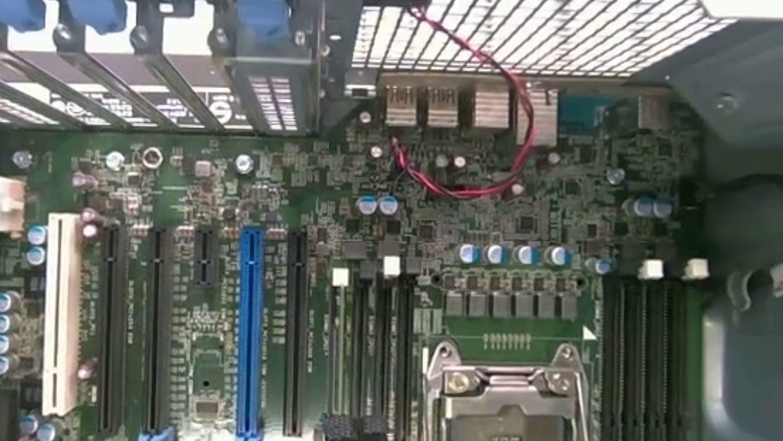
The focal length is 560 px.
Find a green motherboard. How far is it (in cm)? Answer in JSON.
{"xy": [300, 302], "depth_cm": 24.5}
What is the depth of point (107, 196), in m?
0.252
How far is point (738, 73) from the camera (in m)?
0.180
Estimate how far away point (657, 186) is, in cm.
25.8
